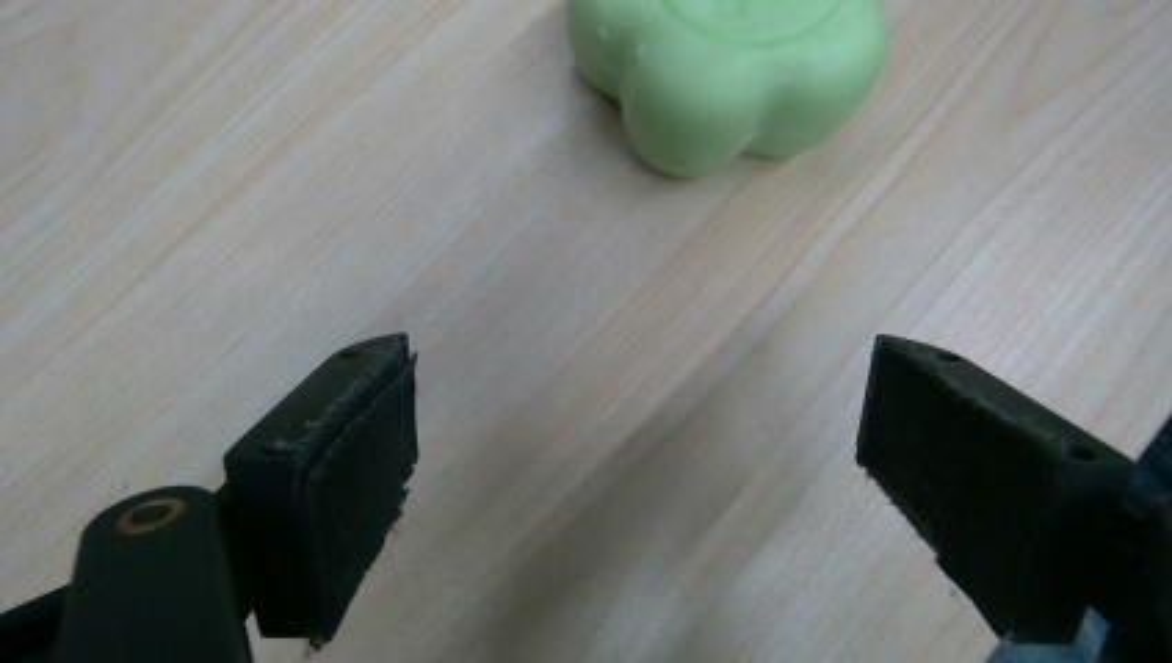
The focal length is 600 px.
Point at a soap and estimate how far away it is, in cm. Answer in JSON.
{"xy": [728, 75], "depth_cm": 10.9}
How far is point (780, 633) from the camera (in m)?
0.124
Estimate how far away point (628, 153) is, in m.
0.142
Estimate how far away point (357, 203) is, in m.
0.139
